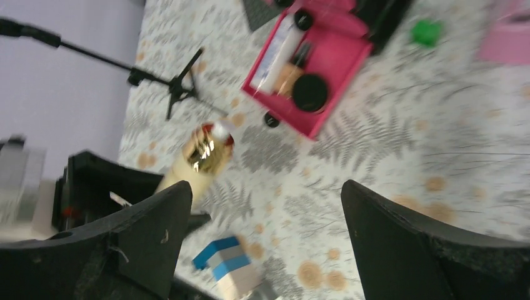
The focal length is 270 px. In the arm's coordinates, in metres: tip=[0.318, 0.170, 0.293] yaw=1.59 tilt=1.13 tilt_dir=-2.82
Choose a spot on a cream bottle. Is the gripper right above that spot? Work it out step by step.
Cream bottle: pixel (203, 157)
Going straight down, the gripper lands at: (374, 194)
Offset right in the image ~ -0.092 m
Offset up in the image ~ 0.029 m
Image right, in the arm's axes = (cos(yaw), sin(yaw)) = (cos(1.59), sin(1.59)) = (-0.019, 1.000)
Image up, in the arm's axes = (-sin(yaw), cos(yaw)) = (-1.000, -0.019)
Move = offset right * image right + offset up * image up = -0.092 * (-0.019, 1.000) + 0.029 * (-1.000, -0.019) = (-0.027, -0.093) m
Goal = tip + move = (0.318, 0.170) + (-0.027, -0.093) = (0.291, 0.077) m
Length of the move = sqrt((-0.027)**2 + (-0.093)**2) = 0.097 m
Lined up (within 0.02 m)? 0.097 >= 0.02, so no
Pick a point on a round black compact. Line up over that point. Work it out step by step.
Round black compact: pixel (310, 87)
Going straight down, the gripper lands at: (374, 194)
Offset right in the image ~ -0.076 m
Offset up in the image ~ 0.164 m
Image right, in the arm's axes = (cos(yaw), sin(yaw)) = (cos(1.59), sin(1.59)) = (-0.019, 1.000)
Image up, in the arm's axes = (-sin(yaw), cos(yaw)) = (-1.000, -0.019)
Move = offset right * image right + offset up * image up = -0.076 * (-0.019, 1.000) + 0.164 * (-1.000, -0.019) = (-0.163, -0.079) m
Goal = tip + move = (0.318, 0.170) + (-0.163, -0.079) = (0.155, 0.091) m
Length of the move = sqrt((-0.163)**2 + (-0.079)**2) = 0.181 m
Lined up before moving (within 0.02 m)? 0.181 >= 0.02, so no
